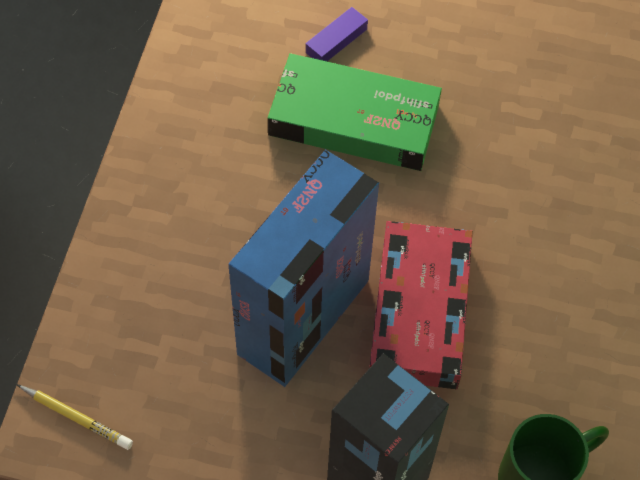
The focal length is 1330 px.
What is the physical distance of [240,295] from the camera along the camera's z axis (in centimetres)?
125.5

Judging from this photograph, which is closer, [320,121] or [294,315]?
[294,315]

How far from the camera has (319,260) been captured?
48.29 inches

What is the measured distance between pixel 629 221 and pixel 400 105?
286mm

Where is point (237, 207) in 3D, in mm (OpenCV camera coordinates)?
(-92, -36, 1480)

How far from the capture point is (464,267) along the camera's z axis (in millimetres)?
1407

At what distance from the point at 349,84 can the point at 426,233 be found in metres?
0.209

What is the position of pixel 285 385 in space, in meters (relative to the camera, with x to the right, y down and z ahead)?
(-0.036, 0.150, 1.376)

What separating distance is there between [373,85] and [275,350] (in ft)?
1.204

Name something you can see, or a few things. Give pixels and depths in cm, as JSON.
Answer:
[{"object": "pen", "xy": [78, 417], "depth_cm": 134.8}]

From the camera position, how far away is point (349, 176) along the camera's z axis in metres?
1.258

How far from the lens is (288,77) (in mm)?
1520

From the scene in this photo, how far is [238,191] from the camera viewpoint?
1.490 meters

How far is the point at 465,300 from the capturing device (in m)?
1.389

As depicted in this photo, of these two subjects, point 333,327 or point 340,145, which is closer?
point 333,327

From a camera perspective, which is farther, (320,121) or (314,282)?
(320,121)

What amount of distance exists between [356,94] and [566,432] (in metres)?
0.459

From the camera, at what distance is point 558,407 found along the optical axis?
1.374 m
